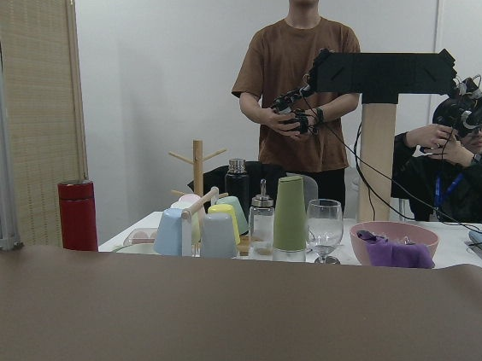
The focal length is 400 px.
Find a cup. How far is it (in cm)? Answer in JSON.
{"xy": [217, 224], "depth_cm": 77.4}
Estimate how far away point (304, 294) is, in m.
0.585
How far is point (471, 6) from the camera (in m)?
2.392
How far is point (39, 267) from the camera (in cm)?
66.0
